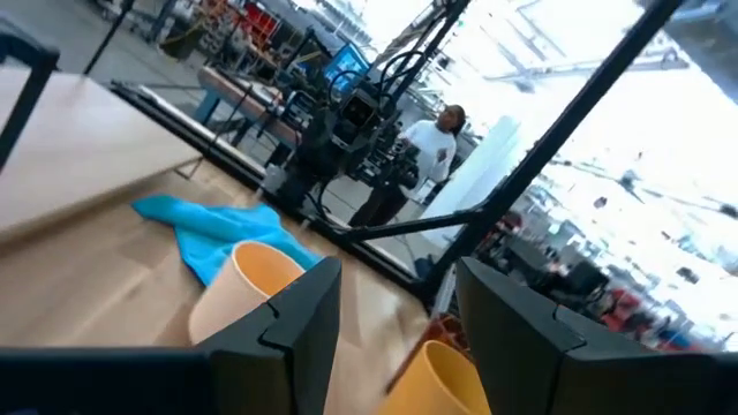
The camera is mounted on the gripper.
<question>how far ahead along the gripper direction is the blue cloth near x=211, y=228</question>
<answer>roughly 35.0 cm</answer>
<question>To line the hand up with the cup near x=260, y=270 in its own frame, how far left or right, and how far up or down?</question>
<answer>12.0 cm to the left, then 12.3 cm down</answer>
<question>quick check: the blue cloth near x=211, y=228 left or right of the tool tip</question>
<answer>left</answer>
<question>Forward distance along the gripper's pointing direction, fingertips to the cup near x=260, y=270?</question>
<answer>roughly 22.6 cm</answer>
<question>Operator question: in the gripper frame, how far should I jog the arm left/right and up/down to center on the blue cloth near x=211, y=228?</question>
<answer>21.9 cm to the left, then 13.1 cm down</answer>
